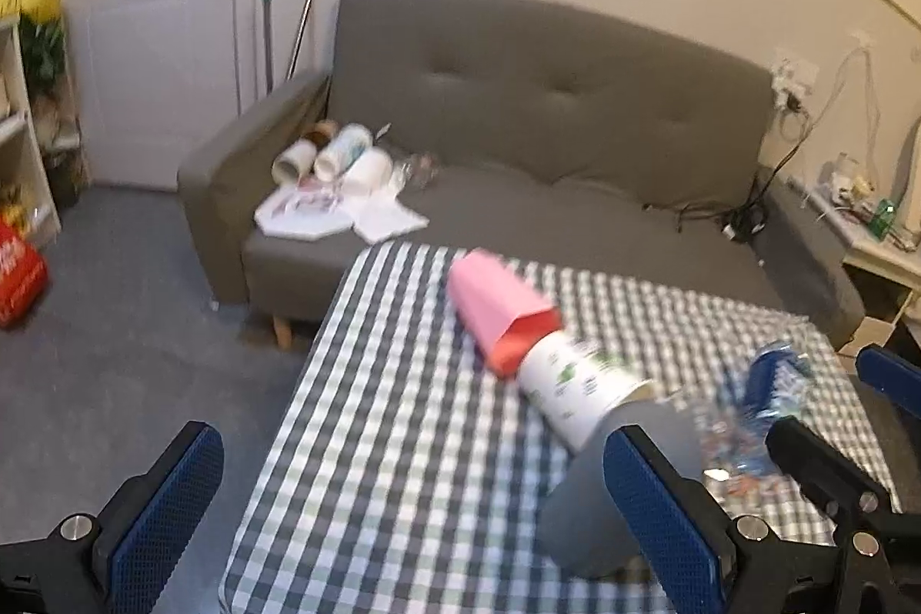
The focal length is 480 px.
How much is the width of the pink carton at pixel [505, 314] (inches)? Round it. That'd be about 2 inches.
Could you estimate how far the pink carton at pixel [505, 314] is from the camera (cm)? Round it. Approximately 33 centimeters.
